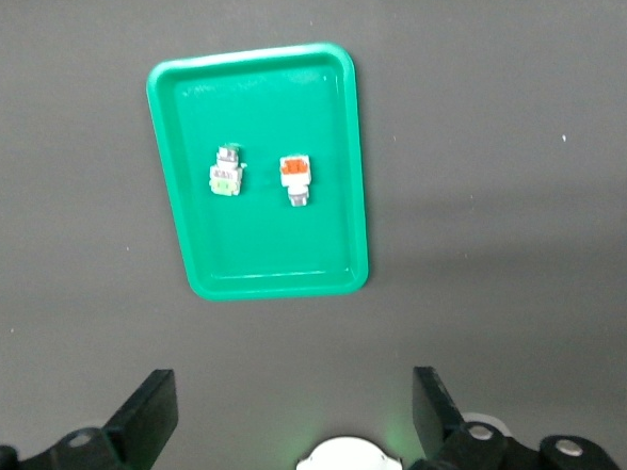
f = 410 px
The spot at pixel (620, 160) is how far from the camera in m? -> around 0.526 m
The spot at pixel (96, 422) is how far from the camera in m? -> around 0.759 m
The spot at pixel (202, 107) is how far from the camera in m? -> around 0.556 m
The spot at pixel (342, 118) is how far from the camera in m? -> around 0.534 m
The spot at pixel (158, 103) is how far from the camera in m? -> around 0.536 m
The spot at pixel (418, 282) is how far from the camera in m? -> around 0.609 m
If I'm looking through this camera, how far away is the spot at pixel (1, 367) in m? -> around 0.738 m
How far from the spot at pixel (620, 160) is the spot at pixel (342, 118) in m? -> around 0.365 m
